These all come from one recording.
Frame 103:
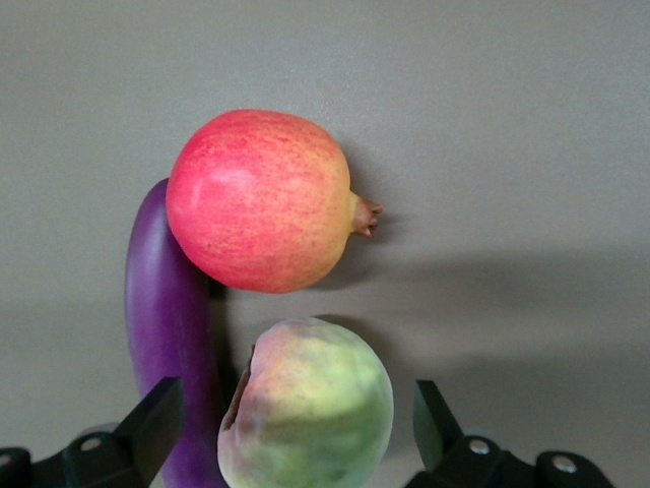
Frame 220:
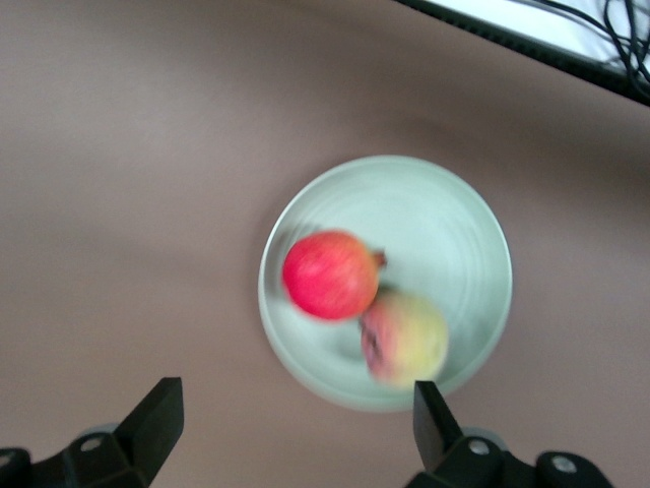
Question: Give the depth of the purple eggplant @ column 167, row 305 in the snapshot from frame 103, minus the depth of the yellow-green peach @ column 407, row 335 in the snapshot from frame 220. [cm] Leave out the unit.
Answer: -13.2

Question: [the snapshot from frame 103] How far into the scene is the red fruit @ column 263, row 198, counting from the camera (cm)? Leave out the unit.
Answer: 13.8

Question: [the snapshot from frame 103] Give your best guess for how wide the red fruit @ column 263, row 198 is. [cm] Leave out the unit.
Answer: 7.3

